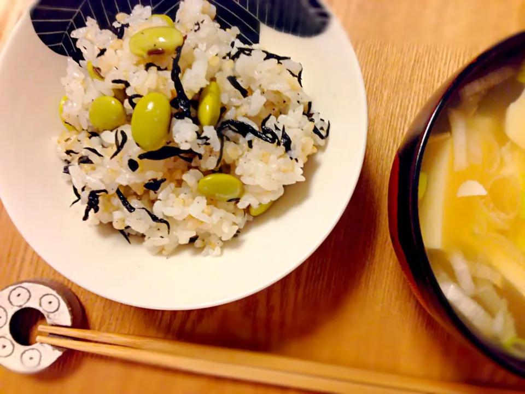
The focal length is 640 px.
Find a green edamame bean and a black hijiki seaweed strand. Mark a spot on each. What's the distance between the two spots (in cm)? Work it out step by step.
Green edamame bean: at (151, 121), depth ≈ 19.6 cm
Black hijiki seaweed strand: at (179, 88), depth ≈ 20.0 cm
Gap across the image ≈ 1.4 cm
Depth gap = 20.0 - 19.6 = 0.4 cm
Total distance = √(gap across the image² + depth gap²) = √(1.4² + 0.4²) = 1.5 cm
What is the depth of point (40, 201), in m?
0.212
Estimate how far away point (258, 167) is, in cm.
20.3
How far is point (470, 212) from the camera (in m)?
0.205
